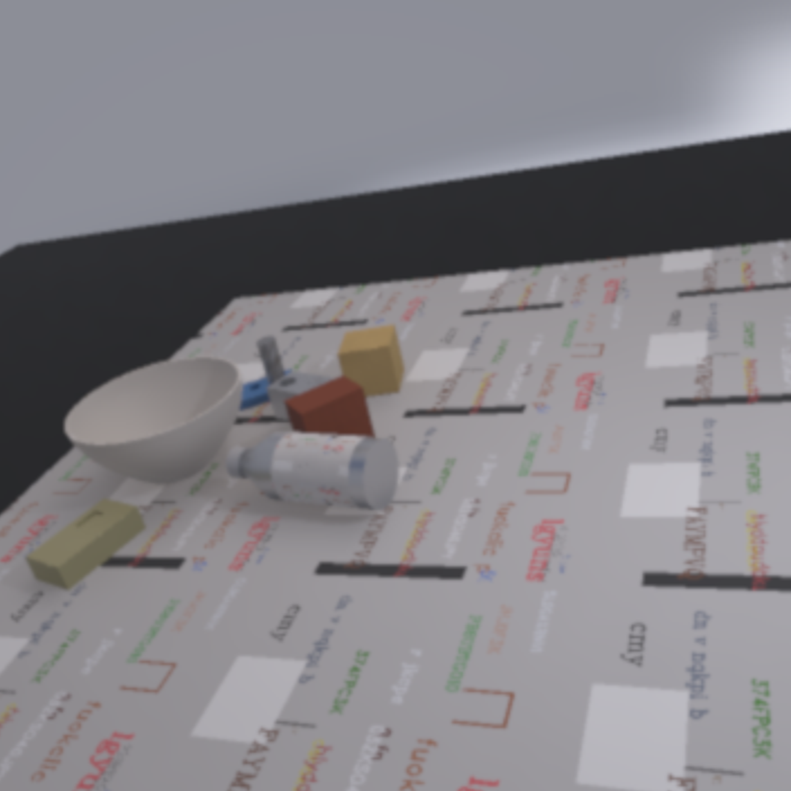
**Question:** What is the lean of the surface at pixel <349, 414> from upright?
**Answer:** 0°

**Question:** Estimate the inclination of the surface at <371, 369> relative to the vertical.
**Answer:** 0°

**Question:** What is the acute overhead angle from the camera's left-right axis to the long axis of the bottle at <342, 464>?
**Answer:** 26°

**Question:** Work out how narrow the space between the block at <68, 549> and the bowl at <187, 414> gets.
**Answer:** 2.9 cm

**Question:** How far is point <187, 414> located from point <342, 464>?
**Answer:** 29.0 cm

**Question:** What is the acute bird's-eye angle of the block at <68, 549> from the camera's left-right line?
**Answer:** 57°

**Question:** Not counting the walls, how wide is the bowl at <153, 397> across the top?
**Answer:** 17.7 cm

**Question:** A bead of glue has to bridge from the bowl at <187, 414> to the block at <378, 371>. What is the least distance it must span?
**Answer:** 10.7 cm

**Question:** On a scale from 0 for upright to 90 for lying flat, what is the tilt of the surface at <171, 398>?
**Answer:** 33°

